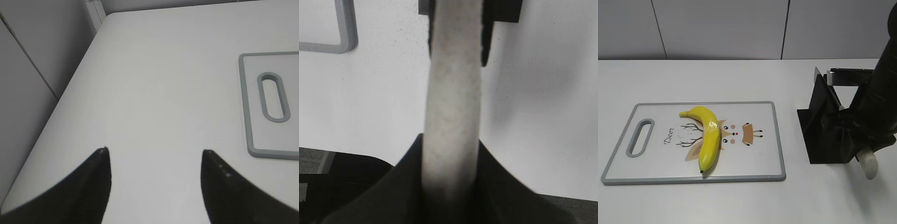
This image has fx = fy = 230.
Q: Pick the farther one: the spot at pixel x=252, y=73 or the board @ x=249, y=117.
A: The spot at pixel x=252, y=73.
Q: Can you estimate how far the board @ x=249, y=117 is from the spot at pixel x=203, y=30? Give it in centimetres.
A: About 27.2 cm.
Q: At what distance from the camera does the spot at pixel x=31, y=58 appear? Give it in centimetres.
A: About 43.7 cm.
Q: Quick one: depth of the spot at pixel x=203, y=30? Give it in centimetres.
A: About 55.4 cm.
